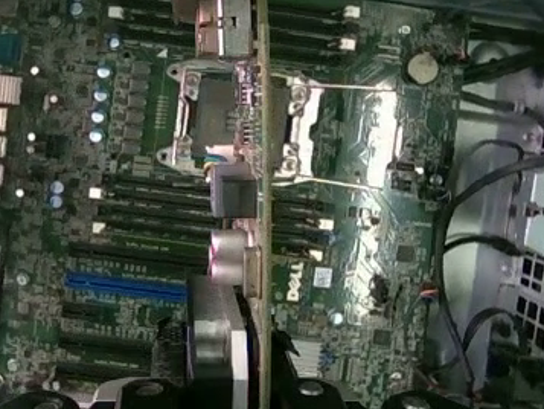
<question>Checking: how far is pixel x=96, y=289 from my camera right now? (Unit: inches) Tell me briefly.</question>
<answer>The camera is separated from pixel x=96, y=289 by 15.1 in.</answer>
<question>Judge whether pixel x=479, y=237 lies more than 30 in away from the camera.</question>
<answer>Nope.</answer>
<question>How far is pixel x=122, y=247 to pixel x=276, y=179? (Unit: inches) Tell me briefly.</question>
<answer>The actual distance between pixel x=122, y=247 and pixel x=276, y=179 is close to 4.3 in.</answer>
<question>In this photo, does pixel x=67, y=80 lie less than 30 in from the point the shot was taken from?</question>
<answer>Yep.</answer>
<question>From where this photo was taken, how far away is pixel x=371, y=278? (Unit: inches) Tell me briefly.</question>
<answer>The depth of pixel x=371, y=278 is 16.3 in.</answer>
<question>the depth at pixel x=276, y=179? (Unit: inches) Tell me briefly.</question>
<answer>From where the picture was taken, pixel x=276, y=179 is about 15.5 in away.</answer>
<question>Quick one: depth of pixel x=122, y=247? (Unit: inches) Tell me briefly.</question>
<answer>The distance between the lens and pixel x=122, y=247 is 15.3 in.</answer>
